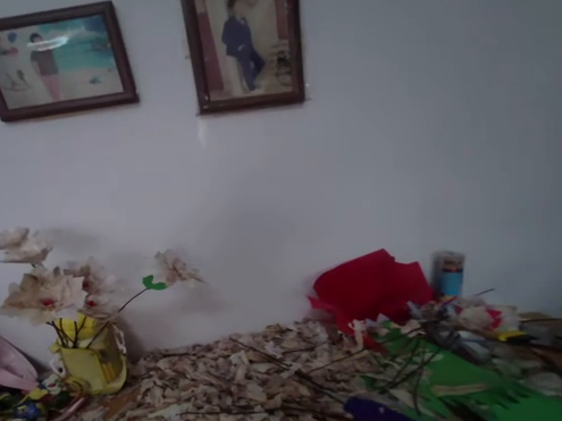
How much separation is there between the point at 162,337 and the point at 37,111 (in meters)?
0.534

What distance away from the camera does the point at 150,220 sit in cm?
58.5

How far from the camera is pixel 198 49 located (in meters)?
0.546

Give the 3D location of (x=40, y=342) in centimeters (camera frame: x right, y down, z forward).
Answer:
(-45.0, 32.8, 54.2)

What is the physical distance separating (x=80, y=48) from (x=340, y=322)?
63.3 centimetres

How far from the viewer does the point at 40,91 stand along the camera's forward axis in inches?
19.33

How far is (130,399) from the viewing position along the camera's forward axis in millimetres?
450

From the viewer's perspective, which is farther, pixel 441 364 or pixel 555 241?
pixel 555 241

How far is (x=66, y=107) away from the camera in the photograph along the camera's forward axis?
50.6 centimetres

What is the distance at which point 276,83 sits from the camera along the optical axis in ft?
1.893

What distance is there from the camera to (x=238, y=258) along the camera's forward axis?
2.034 feet

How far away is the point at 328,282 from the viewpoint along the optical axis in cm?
66.5

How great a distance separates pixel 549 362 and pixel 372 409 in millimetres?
410

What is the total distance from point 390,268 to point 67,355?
1.939 feet

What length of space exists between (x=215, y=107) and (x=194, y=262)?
32.0 centimetres

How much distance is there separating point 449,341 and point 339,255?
0.237m

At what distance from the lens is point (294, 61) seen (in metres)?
0.585

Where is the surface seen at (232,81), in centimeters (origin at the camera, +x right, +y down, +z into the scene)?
(-7.5, -23.4, 56.2)

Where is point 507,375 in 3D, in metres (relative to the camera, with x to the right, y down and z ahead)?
(0.307, 0.306, 0.529)
